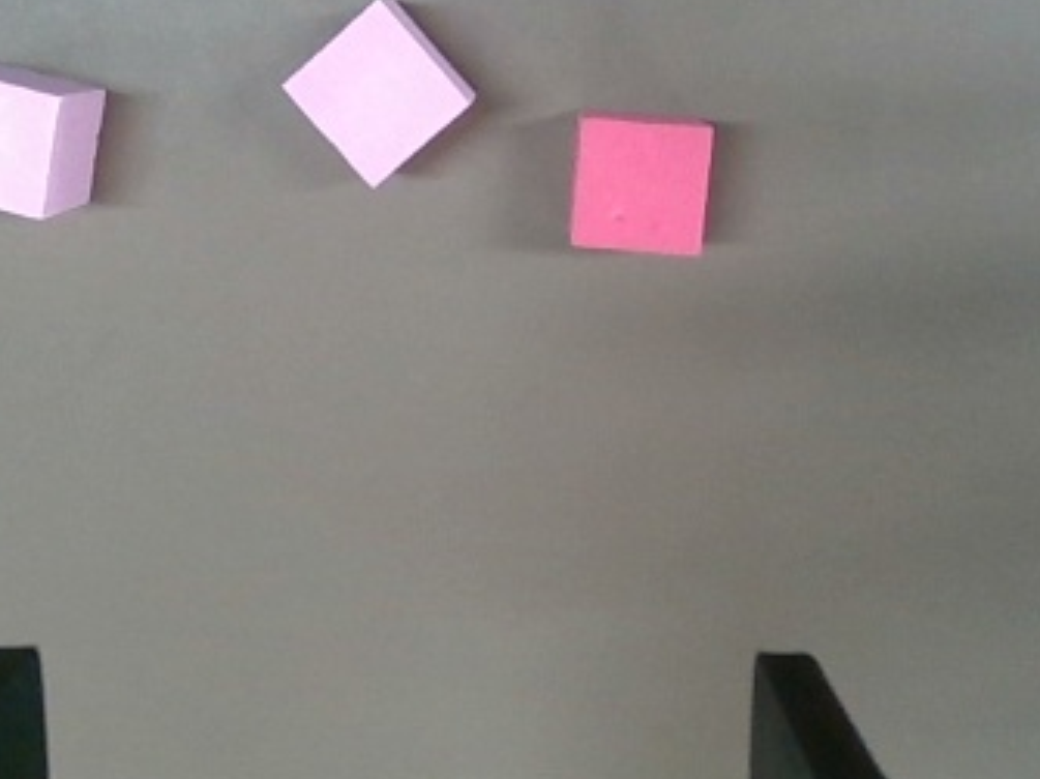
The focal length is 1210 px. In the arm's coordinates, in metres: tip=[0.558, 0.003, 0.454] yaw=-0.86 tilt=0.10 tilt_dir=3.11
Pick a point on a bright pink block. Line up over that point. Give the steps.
Bright pink block: pixel (637, 169)
Spot straight below the gripper: (511, 245)
Gap right in the image ~ 0.061 m
Gap up in the image ~ 0.043 m
Image right, in the arm's axes = (cos(yaw), sin(yaw)) = (cos(-0.86), sin(-0.86)) = (0.652, -0.758)
Image up, in the arm's axes = (-sin(yaw), cos(yaw)) = (0.758, 0.652)
Move = gap right * image right + gap up * image up = 0.061 * (0.652, -0.758) + 0.043 * (0.758, 0.652) = (0.072, -0.018) m
New position = tip + move = (0.558, 0.003) + (0.072, -0.018) = (0.630, -0.015) m
Length of the move = sqrt(0.072**2 + (-0.018)**2) = 0.074 m
Lined up before moving (within 0.02 m)? 0.074 >= 0.02, so no
